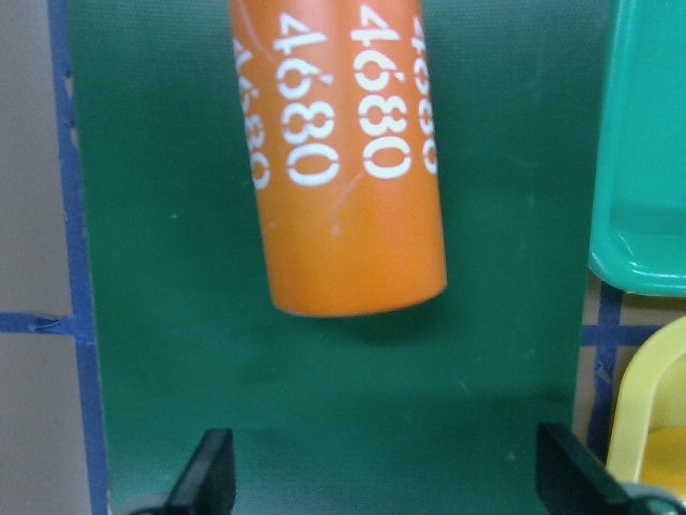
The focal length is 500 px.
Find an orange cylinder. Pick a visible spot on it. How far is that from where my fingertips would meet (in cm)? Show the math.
Where the fingertips would meet: pixel (381, 437), depth ≈ 16.0 cm
Orange cylinder: pixel (334, 72), depth ≈ 10.3 cm
Forward = object depth - fingertip depth = 10.3 - 16.0 = -5.7 cm
Right of the fingertips ≈ -1.4 cm
Down from the fingertips ≈ -9.6 cm
Distance = sqrt(forward^2 + right^2 + down^2) = sqrt((-5.7)^2 + (-1.4)^2 + (-9.6)^2) = 11.3 cm
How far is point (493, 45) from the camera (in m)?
0.14
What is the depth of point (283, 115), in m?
0.11
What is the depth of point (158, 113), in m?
0.14
